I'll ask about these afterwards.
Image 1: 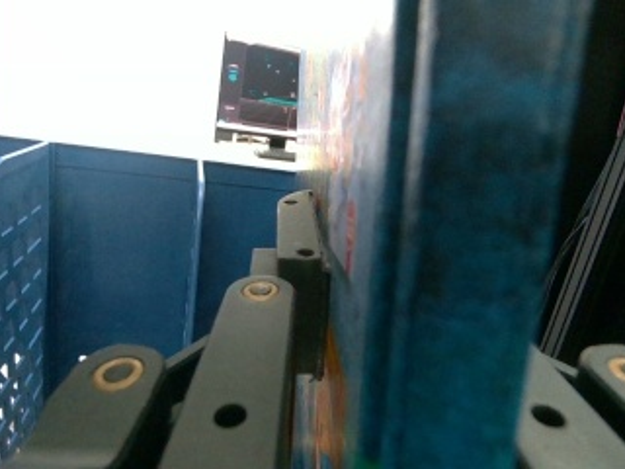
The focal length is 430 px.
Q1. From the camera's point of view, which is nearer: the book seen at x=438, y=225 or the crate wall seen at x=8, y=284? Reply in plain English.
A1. Closer: the book

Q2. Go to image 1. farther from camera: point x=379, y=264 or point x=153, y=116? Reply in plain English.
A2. point x=153, y=116

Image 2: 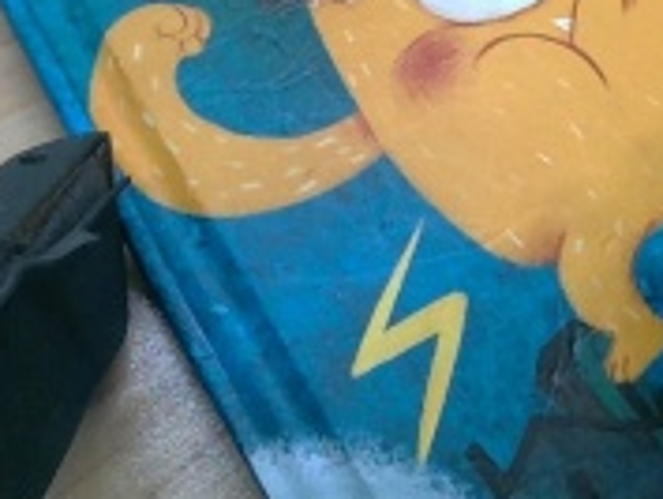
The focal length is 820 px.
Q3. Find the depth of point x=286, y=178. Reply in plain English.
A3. Around 10.7cm.

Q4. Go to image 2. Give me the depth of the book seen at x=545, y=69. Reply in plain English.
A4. 11.6cm or so.

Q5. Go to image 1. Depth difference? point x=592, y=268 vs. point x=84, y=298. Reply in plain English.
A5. Depth difference is 110.6cm.

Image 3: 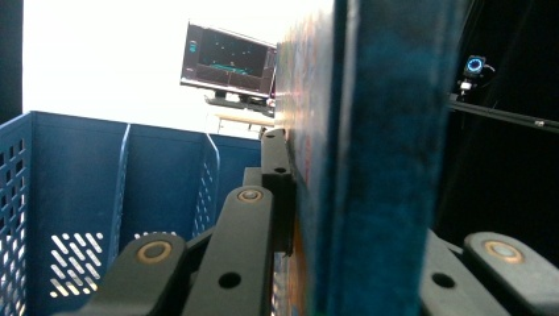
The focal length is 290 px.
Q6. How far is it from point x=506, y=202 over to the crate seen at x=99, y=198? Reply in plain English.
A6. approx 157.2cm

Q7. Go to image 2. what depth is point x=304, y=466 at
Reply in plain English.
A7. Its depth is about 9.5cm.

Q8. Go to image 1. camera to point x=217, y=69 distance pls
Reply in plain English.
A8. Roughly 148.6cm from the viewpoint.

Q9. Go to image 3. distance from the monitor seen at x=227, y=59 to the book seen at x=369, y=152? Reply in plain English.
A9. My estimate is 178.5cm.

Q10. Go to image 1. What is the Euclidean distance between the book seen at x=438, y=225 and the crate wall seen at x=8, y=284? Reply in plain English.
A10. ~21.2cm

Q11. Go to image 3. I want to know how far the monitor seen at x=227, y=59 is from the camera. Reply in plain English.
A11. The monitor seen at x=227, y=59 sits about 169.9cm away.

